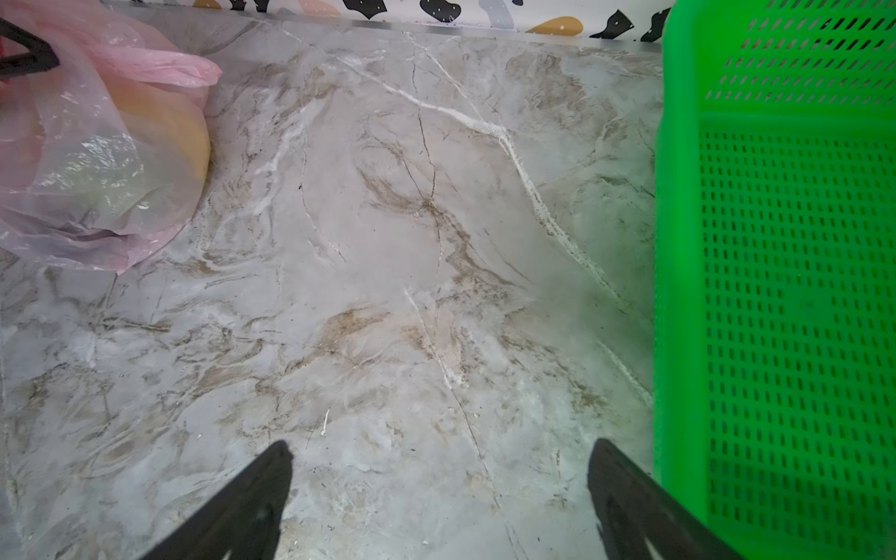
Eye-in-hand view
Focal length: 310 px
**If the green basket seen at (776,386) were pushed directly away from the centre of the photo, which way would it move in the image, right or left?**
right

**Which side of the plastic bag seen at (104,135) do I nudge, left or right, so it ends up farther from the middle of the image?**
right

